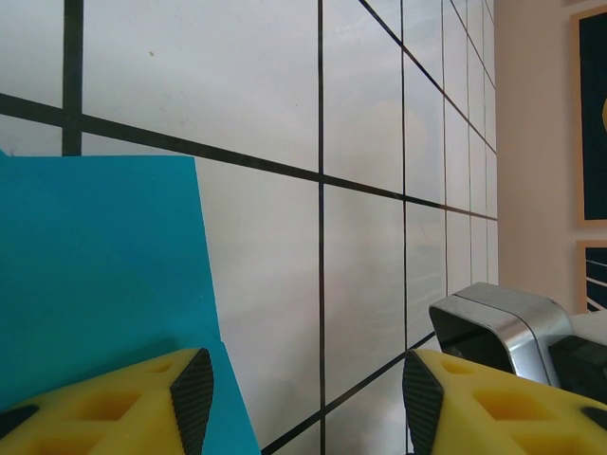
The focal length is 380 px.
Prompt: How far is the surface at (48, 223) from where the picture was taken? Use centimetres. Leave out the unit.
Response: 7.2

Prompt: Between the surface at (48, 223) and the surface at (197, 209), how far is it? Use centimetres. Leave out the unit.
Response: 3.7

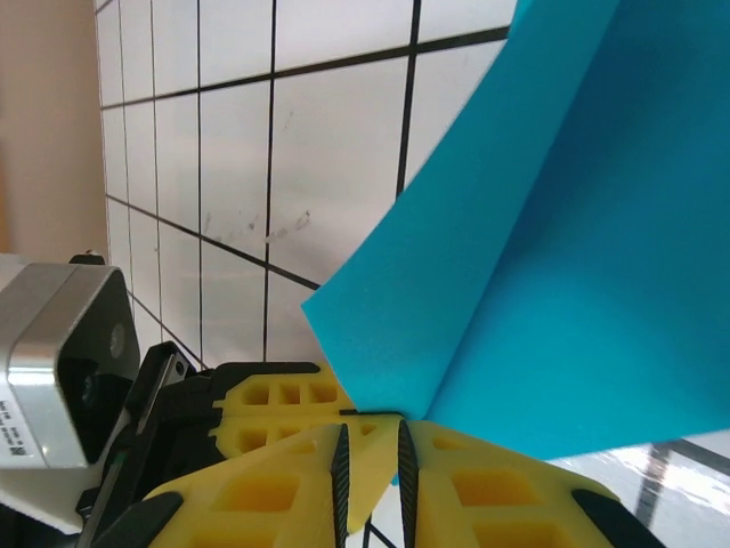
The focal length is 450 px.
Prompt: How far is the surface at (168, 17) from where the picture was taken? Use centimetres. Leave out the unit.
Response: 33.4

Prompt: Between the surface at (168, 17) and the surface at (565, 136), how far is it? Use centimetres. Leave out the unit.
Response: 33.4

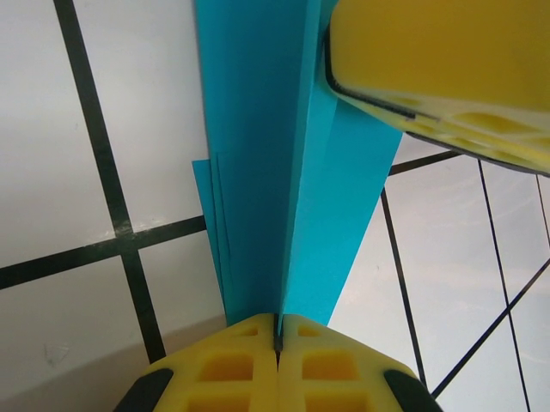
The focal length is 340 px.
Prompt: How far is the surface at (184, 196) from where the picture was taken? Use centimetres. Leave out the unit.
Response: 8.7

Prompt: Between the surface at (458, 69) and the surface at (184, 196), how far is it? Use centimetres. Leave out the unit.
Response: 6.5

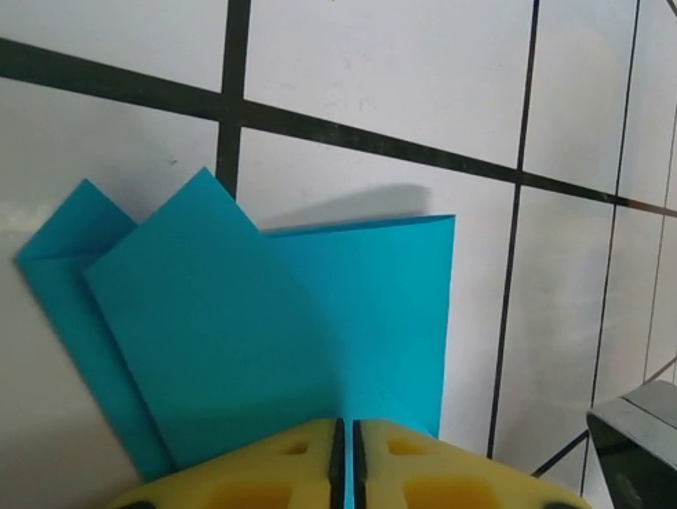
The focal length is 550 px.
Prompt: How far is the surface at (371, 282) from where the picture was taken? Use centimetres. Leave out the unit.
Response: 9.9

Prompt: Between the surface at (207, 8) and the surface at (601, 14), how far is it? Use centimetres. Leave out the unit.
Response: 16.9

